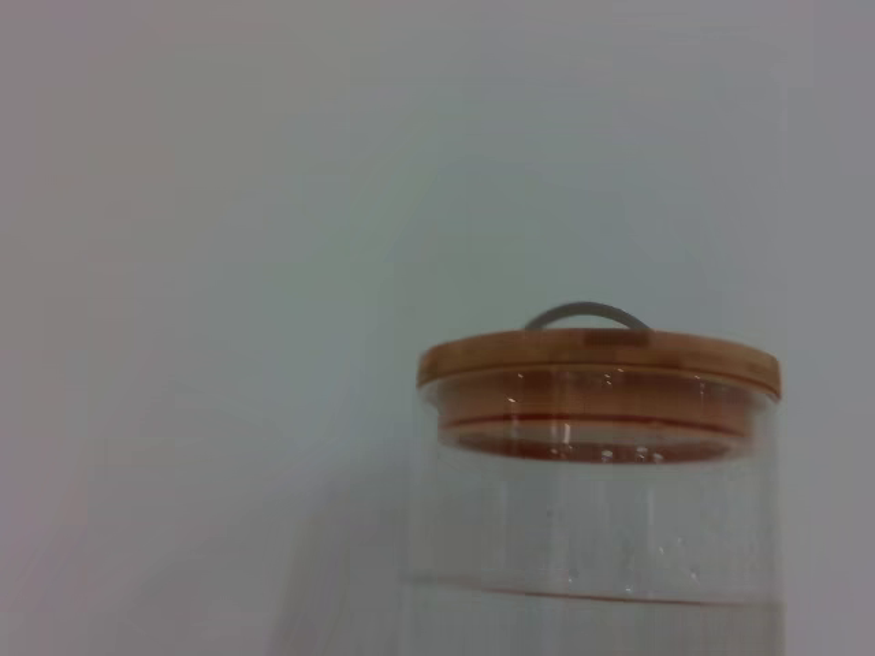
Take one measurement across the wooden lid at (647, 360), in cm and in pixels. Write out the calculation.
Physical size ≈ 13.2 cm
Edges: (423, 354), (779, 365)
Size in pixels = √((779 − 423)² + (365 − 354)²) = 356 px
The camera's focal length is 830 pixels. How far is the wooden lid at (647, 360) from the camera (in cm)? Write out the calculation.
Depth = focal length × physical size ÷ size in pixels = 830 × 13.2 ÷ 356 = 30.8 cm
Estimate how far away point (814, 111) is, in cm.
54.0
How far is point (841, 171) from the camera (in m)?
0.53
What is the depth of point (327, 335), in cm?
44.7
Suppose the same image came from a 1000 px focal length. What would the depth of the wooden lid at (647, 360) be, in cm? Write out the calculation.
Depth = focal length × physical size ÷ size in pixels = 1000 × 13.2 ÷ 356 = 37.1 cm
